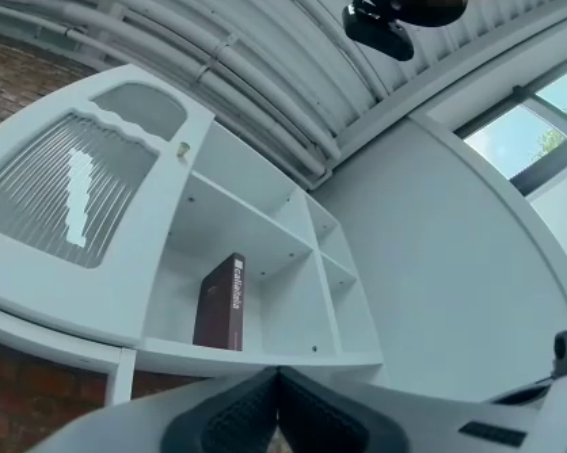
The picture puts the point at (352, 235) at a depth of 1236 mm.
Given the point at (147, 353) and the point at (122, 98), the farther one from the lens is the point at (122, 98).
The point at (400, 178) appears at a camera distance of 1181 mm.
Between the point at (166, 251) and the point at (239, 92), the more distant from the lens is the point at (239, 92).
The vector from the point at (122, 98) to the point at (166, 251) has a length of 375 mm.
